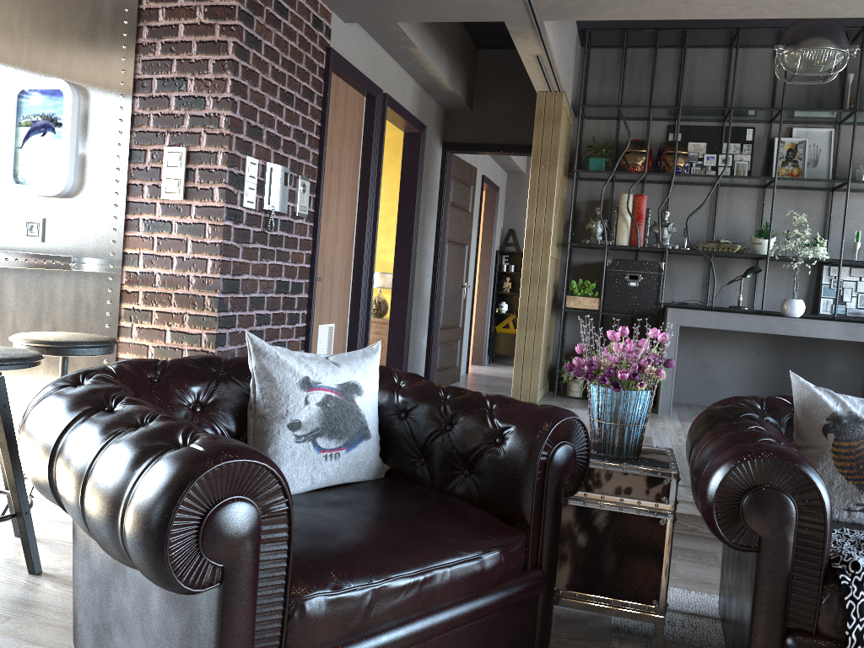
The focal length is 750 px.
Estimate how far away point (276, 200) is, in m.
4.101
